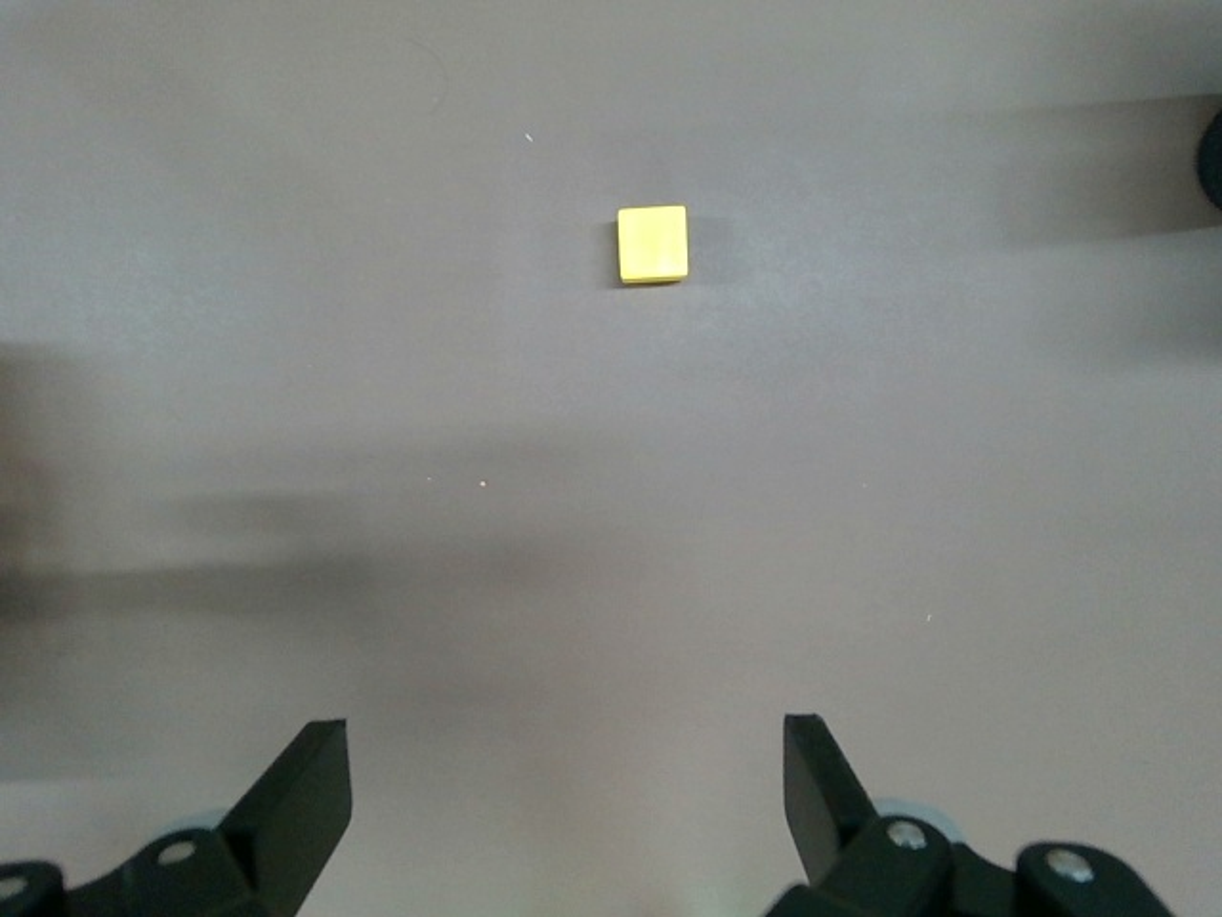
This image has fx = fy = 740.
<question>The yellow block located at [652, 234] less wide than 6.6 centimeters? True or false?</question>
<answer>true</answer>
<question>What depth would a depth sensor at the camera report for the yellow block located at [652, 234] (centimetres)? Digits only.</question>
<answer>53.6</answer>
